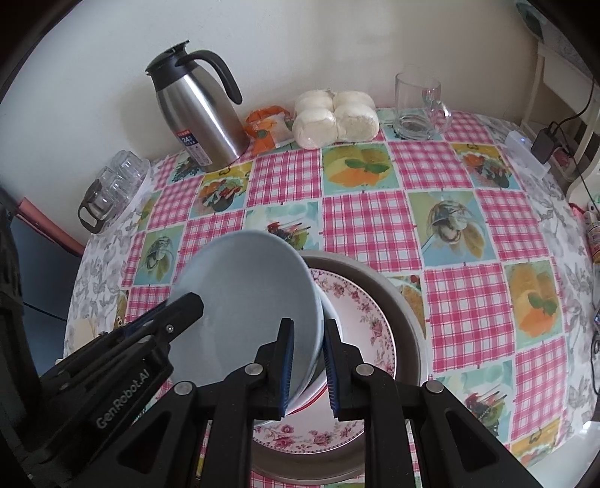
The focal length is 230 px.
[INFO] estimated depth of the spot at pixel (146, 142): 49.3 centimetres
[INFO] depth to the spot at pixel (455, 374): 19.7 centimetres
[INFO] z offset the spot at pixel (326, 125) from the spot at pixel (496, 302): 11.3 centimetres
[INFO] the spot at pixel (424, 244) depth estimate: 26.6 centimetres
